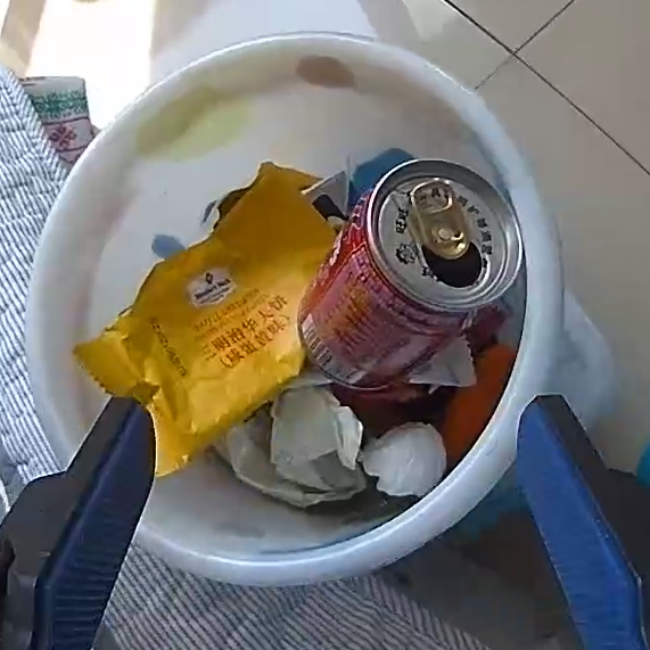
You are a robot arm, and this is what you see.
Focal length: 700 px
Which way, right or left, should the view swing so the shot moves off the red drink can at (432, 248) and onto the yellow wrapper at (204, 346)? left
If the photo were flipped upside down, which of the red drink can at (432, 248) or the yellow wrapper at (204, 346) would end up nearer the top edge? the yellow wrapper
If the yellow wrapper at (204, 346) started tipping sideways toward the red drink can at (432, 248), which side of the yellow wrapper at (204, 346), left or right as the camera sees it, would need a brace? right
